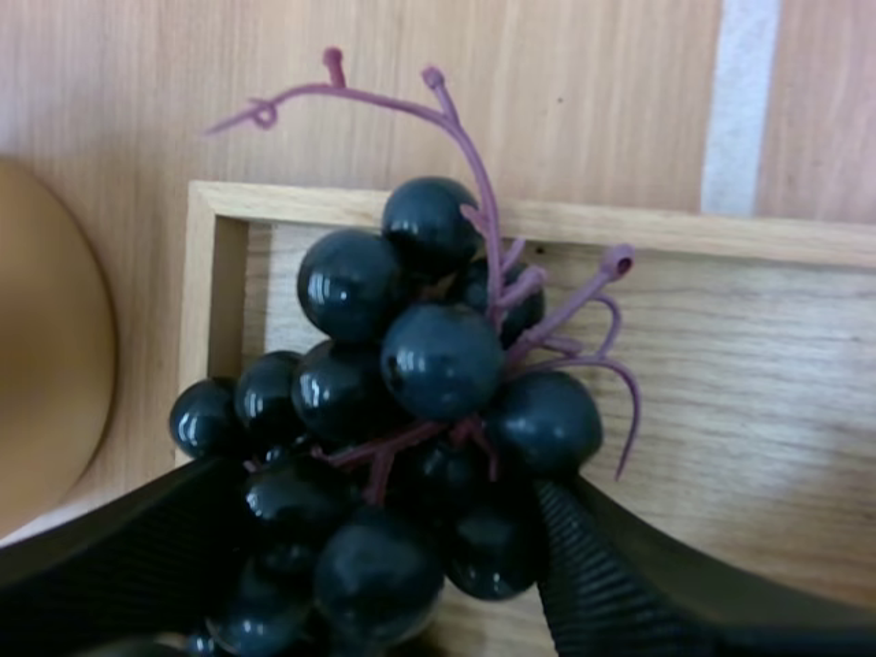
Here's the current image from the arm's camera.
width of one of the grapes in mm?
20 mm
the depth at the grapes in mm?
83 mm
